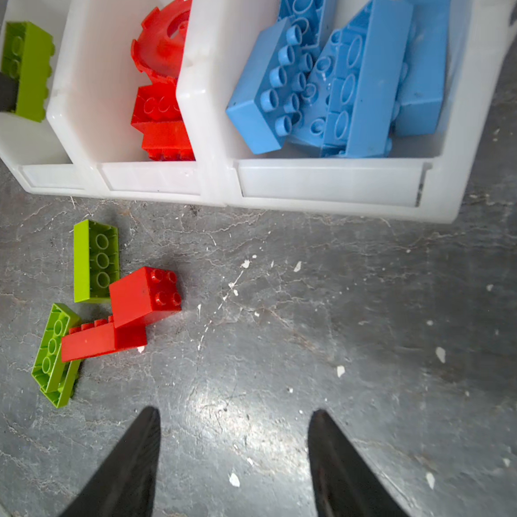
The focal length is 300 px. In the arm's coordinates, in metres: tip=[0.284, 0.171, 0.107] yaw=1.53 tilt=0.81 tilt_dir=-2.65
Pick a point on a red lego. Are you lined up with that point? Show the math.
Red lego: pixel (144, 294)
Spot straight below the gripper: (316, 376)
Offset right in the picture ≈ -0.108 m
Offset up in the picture ≈ 0.045 m
Picture right, in the arm's axes = (cos(yaw), sin(yaw)) = (cos(1.53), sin(1.53)) = (0.041, 0.999)
Picture up, in the arm's axes = (-sin(yaw), cos(yaw)) = (-0.999, 0.041)
Move = offset right * picture right + offset up * picture up = -0.108 * (0.041, 0.999) + 0.045 * (-0.999, 0.041) = (-0.049, -0.106) m
Goal = tip + move = (0.284, 0.171) + (-0.049, -0.106) = (0.235, 0.065) m
Length of the move = sqrt((-0.049)^2 + (-0.106)^2) = 0.117 m
Lined up (within 0.02 m)? 0.117 >= 0.02, so no
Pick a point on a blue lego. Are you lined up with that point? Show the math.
Blue lego: pixel (263, 107)
Spot straight below the gripper: (316, 376)
Offset right in the picture ≈ -0.004 m
Offset up in the picture ≈ 0.126 m
Picture right, in the arm's axes = (cos(yaw), sin(yaw)) = (cos(1.53), sin(1.53)) = (0.041, 0.999)
Picture up, in the arm's axes = (-sin(yaw), cos(yaw)) = (-0.999, 0.041)
Move = offset right * picture right + offset up * picture up = -0.004 * (0.041, 0.999) + 0.126 * (-0.999, 0.041) = (-0.126, 0.001) m
Goal = tip + move = (0.284, 0.171) + (-0.126, 0.001) = (0.158, 0.172) m
Length of the move = sqrt((-0.126)^2 + 0.001^2) = 0.126 m
Lined up (within 0.02 m)? 0.126 >= 0.02, so no
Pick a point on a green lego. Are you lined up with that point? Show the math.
Green lego: pixel (97, 244)
Spot straight below the gripper: (316, 376)
Offset right in the picture ≈ -0.183 m
Offset up in the picture ≈ 0.089 m
Picture right, in the arm's axes = (cos(yaw), sin(yaw)) = (cos(1.53), sin(1.53)) = (0.041, 0.999)
Picture up, in the arm's axes = (-sin(yaw), cos(yaw)) = (-0.999, 0.041)
Move = offset right * picture right + offset up * picture up = -0.183 * (0.041, 0.999) + 0.089 * (-0.999, 0.041) = (-0.096, -0.179) m
Goal = tip + move = (0.284, 0.171) + (-0.096, -0.179) = (0.188, -0.008) m
Length of the move = sqrt((-0.096)^2 + (-0.179)^2) = 0.203 m
Lined up (within 0.02 m)? 0.203 >= 0.02, so no
